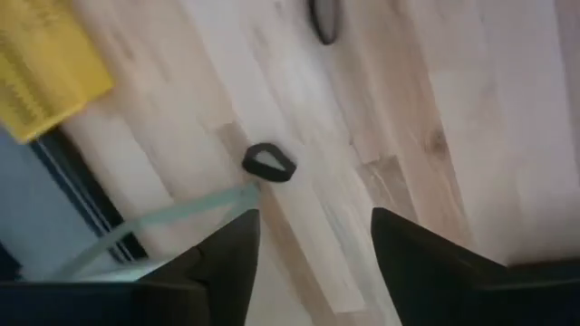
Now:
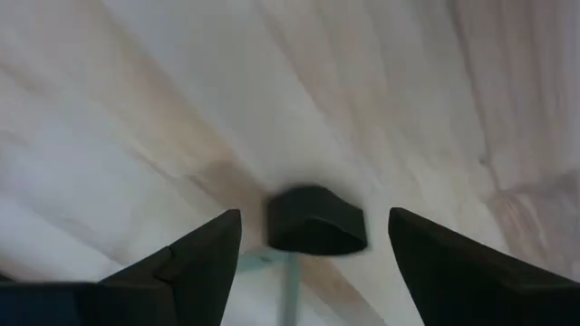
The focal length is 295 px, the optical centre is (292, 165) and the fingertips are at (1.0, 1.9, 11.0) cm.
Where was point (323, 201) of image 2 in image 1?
[273, 150]
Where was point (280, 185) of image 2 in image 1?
[255, 141]
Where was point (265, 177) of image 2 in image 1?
[249, 136]
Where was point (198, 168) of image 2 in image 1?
[219, 126]
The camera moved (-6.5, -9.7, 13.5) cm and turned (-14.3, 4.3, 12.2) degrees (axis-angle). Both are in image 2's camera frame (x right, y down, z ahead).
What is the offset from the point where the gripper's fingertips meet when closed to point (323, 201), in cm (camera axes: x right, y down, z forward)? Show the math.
In image 1: (273, 150)
Lens distortion: small
Without the rotation = (273, 150) rotated by (14.3, -4.3, -12.2) degrees = (238, 81)
Shift in y = 81 − 201 = -120 px
Pixels from centre = 81 − 165 = -84 px
Depth = (focal length × move down − pixels from centre × move ahead) ÷ shift = (295 × (-9.7) − (-84) × 13.5) ÷ (-120) = (-2861.5 − (-1134)) ÷ (-120) = -1727.5 ÷ (-120) = 14.4 cm
Right of the camera = (x − centre x) × depth ÷ focal length = (323 − 292) × 14.4 ÷ 295 = 1.5 cm
Down from the camera = (y − centre y) × depth ÷ focal length = (201 − 165) × 14.4 ÷ 295 = 1.8 cm
Offset = (right, down, depth) − fingertips = (1.5, 1.8, 14.4) − (1.0, 1.9, 11.0) = (0.5, -0.1, 3.4) cm
Between the fingers? no
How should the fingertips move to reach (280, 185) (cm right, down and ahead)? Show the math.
In image 1: (255, 141)
Lens distortion: small
Without the rotation = (255, 141) rotated by (14.3, -4.3, -12.2) degrees = (217, 75)
Shift in y = 75 − 185 = -110 px
Pixels from centre = 75 − 165 = -90 px
Depth = (focal length × move down − pixels from centre × move ahead) ÷ shift = (295 × (-9.7) − (-90) × 13.5) ÷ (-110) = (-2861.5 − (-1215)) ÷ (-110) = -1646.5 ÷ (-110) = 15.0 cm
Right of the camera = (x − centre x) × depth ÷ focal length = (280 − 292) × 15.0 ÷ 295 = -0.6 cm
Down from the camera = (y − centre y) × depth ÷ focal length = (185 − 165) × 15.0 ÷ 295 = 1.0 cm
Offset = (right, down, depth) − fingertips = (-0.6, 1.0, 15.0) − (1.0, 1.9, 11.0) = (-1.6, -0.9, 4.0) cm
Between the fingers? no
